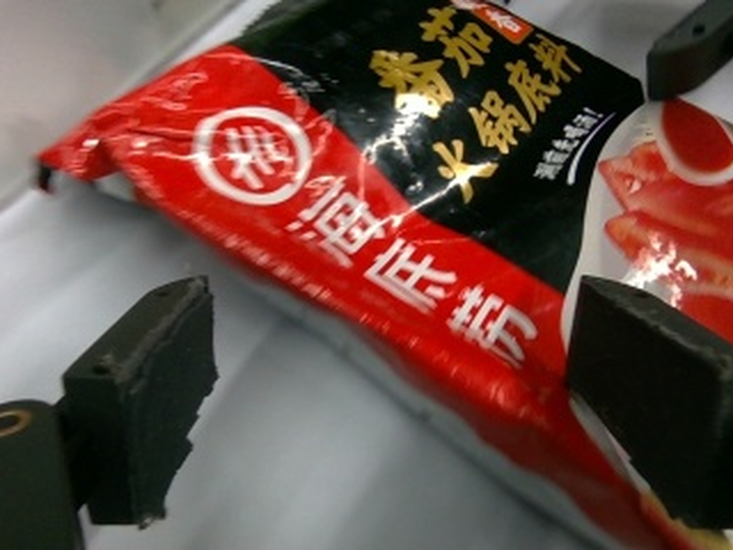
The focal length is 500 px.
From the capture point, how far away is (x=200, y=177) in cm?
10.5

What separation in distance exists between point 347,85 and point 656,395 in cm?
9.6

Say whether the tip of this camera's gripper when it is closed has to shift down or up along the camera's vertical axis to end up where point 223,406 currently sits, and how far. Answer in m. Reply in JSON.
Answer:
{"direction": "down", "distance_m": 0.023}

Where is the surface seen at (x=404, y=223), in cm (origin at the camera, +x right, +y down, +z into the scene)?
(0.9, -1.2, 11.6)

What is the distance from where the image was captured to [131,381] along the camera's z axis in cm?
6.2

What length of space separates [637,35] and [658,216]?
0.15 meters

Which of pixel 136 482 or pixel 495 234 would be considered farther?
pixel 495 234

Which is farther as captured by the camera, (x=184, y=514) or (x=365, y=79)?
(x=365, y=79)

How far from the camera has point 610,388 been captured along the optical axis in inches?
3.16

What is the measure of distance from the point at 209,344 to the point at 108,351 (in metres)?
0.02

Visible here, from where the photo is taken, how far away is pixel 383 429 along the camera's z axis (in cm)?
11.7

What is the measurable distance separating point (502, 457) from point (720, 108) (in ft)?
0.63

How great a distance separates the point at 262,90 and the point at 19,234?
0.239 ft

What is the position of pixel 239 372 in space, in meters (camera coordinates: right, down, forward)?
(-0.030, 0.023, 0.117)

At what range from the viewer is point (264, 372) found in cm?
11.8

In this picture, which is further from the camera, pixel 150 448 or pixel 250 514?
pixel 250 514

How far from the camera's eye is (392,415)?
119mm

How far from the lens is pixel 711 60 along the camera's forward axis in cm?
14.5

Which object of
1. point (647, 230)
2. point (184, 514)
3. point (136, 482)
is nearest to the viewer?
point (136, 482)

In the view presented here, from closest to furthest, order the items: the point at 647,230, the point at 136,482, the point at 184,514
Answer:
1. the point at 136,482
2. the point at 184,514
3. the point at 647,230

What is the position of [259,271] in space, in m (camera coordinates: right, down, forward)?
(-0.022, -0.001, 0.103)

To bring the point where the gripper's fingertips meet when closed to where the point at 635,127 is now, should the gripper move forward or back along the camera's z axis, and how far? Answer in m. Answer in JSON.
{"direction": "forward", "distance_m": 0.035}

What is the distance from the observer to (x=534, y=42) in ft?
0.53

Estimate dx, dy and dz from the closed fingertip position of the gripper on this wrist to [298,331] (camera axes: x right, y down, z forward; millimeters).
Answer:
(-22, 7, 11)

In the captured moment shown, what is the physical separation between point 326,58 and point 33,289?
9.3 centimetres

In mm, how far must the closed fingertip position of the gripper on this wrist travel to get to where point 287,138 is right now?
46

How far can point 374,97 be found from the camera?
0.13 m
